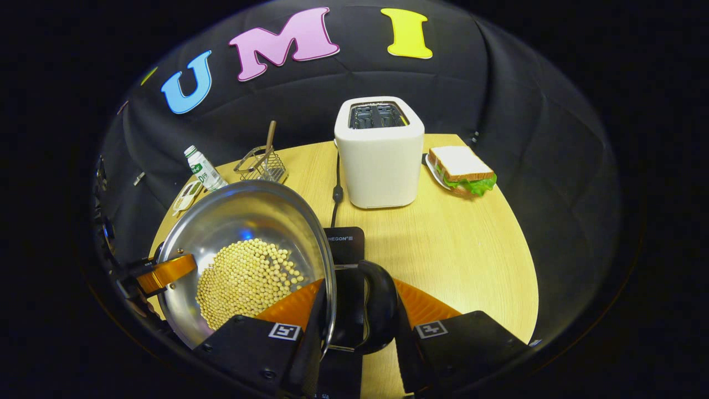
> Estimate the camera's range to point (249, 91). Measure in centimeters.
44.6 cm
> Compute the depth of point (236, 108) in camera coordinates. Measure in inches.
19.5 in
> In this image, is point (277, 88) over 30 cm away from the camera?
yes
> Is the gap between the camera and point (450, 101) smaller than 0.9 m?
yes
